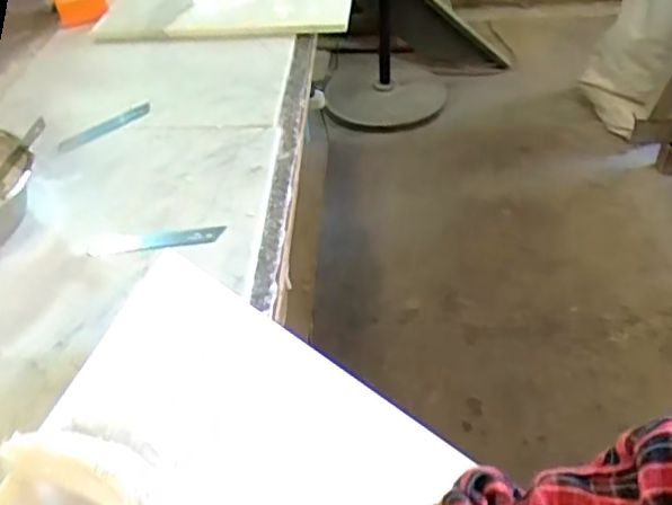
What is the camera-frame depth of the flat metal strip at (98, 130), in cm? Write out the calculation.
Opposite edges: (57, 150), (150, 106)
Real size across the view ≈ 10.4 cm
Size in pixels = √((150 − 57)² + (150 − 106)²) = 103 px
Focal length ≈ 690 px
Distance = focal length × real size / size in pixels = 690 × 10.4 / 103 = 69.7 cm
